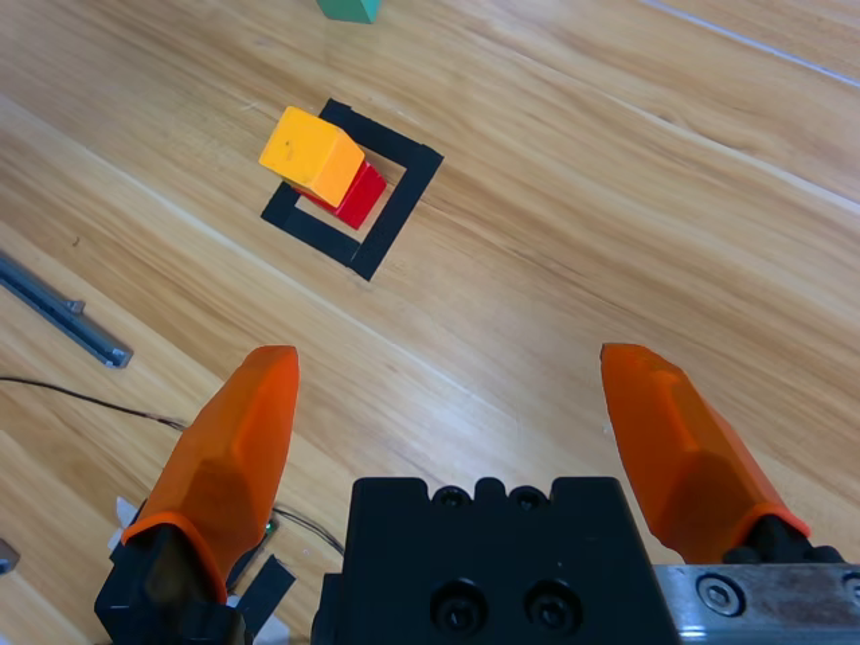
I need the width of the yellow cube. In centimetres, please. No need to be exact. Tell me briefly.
roughly 5 centimeters

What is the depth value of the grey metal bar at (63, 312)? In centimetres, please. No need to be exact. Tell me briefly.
I'd estimate 41 centimeters.

